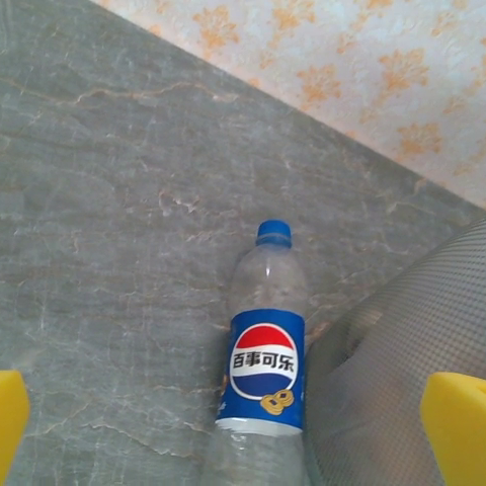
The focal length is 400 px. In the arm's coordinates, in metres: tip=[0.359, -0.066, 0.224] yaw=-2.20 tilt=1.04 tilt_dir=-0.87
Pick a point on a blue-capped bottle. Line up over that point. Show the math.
Blue-capped bottle: pixel (256, 442)
Going straight down, the gripper lands at: (113, 449)
Gap right in the picture ≈ 0.103 m
Gap up in the picture ≈ 0.006 m
Picture right, in the arm's axes = (cos(yaw), sin(yaw)) = (cos(-2.20), sin(-2.20)) = (-0.589, -0.808)
Picture up, in the arm's axes = (-sin(yaw), cos(yaw)) = (0.808, -0.589)
Move = gap right × picture right + gap up × picture up = 0.103 × (-0.589, -0.808) + 0.006 × (0.808, -0.589) = (-0.056, -0.087) m
New position = tip + move = (0.359, -0.066) + (-0.056, -0.087) = (0.303, -0.153) m
Length of the move = √((-0.056)² + (-0.087)²) = 0.103 m
Lined up already (within 0.02 m)? 0.103 ≥ 0.02, so no
